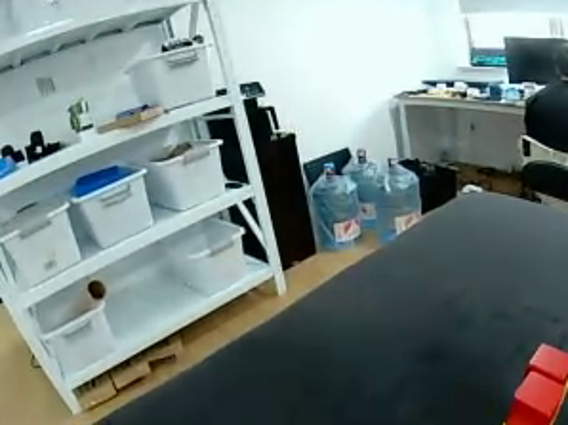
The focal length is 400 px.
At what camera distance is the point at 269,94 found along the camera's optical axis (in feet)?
7.529

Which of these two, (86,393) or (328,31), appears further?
(328,31)

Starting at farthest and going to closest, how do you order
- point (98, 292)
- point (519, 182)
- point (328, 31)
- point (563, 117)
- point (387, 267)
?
point (519, 182) → point (328, 31) → point (563, 117) → point (98, 292) → point (387, 267)

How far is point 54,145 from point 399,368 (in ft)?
4.923

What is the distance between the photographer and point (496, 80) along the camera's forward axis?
2.692 m

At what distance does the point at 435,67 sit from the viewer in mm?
3023

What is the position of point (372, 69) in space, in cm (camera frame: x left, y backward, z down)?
(-62.6, -268.8, -103.1)

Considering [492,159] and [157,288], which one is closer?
[157,288]

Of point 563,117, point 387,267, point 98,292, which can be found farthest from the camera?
point 563,117

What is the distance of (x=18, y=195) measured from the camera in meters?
1.491

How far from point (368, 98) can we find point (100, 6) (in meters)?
1.932

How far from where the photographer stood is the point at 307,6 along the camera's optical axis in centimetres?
231.0

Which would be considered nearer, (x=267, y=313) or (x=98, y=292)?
(x=98, y=292)

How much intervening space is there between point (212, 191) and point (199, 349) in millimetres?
675

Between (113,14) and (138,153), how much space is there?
71.6 cm

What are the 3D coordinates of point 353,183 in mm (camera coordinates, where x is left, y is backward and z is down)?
(-370, -2129, -159)

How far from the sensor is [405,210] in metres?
2.057

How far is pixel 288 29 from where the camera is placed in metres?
2.276

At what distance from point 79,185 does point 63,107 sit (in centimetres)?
44.8

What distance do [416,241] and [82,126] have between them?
1248 millimetres

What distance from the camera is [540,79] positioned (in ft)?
7.184

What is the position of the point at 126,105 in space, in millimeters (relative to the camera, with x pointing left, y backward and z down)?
(725, -1758, -530)

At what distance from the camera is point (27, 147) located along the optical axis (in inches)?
52.79
